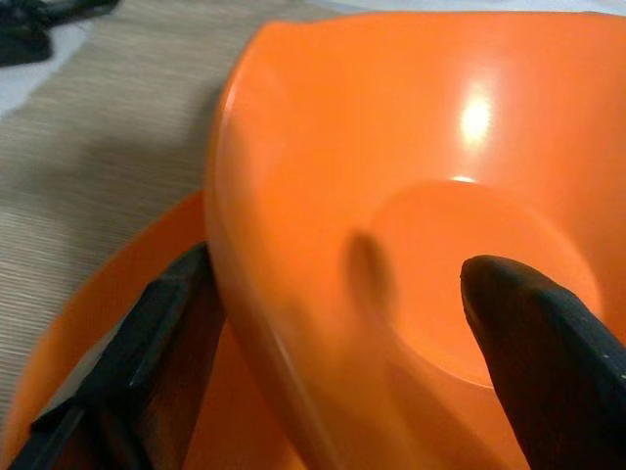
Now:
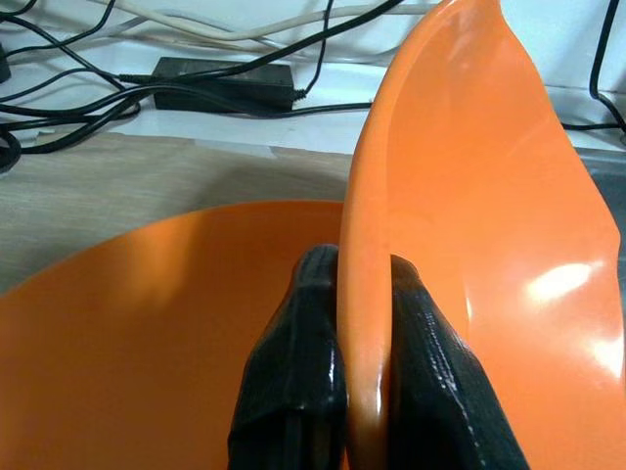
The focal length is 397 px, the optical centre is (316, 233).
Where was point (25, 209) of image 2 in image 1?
[131, 52]
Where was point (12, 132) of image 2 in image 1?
out of view
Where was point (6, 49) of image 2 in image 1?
out of view
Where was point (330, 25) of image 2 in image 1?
out of view
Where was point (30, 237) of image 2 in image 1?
[138, 80]
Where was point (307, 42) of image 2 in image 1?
out of view
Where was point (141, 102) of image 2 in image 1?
out of view
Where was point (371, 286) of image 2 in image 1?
moved
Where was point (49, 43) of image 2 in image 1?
out of view
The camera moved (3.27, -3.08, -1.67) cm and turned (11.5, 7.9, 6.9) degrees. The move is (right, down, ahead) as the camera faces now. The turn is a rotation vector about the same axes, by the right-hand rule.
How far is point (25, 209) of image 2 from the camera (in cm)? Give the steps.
In image 1: (131, 52)
Lens distortion: small
Corrected for the turn = (131, 52) rotated by (-11.5, -7.9, -6.9) degrees = (58, 157)
Shift in y = 157 - 209 = -52 px
Pixels from centre = 157 - 233 = -76 px
Depth = (focal length * move down - pixels from centre * move ahead) / shift = (397 * (-3.08) - (-76) * (-1.67)) / (-52) = (-1222.76 - 126.92) / (-52) = -1349.68 / (-52) = 26.0 cm
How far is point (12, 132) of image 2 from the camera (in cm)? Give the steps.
In image 1: out of view, so can't triangulate
Depth ~ 30.7 cm
